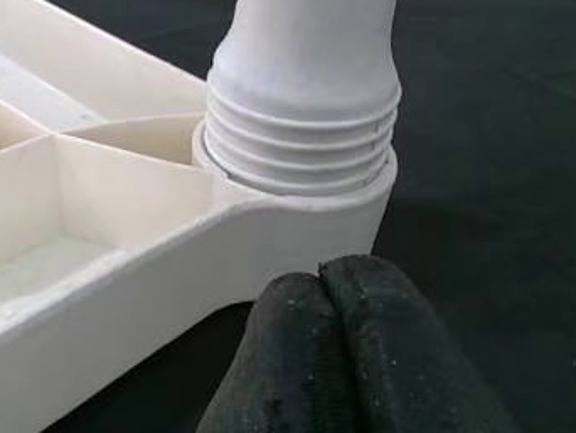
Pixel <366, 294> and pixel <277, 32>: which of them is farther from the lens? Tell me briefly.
I'd go with pixel <277, 32>.
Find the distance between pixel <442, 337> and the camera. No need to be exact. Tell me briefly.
Its depth is about 3 inches.
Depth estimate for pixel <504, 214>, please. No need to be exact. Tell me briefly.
Roughly 10 inches from the viewpoint.
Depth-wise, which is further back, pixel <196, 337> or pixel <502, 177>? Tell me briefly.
Pixel <502, 177> is further.
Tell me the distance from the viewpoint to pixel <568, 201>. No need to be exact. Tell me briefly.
Depth: 11 inches.
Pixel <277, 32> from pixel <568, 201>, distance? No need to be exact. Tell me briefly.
The distance is about 7 inches.
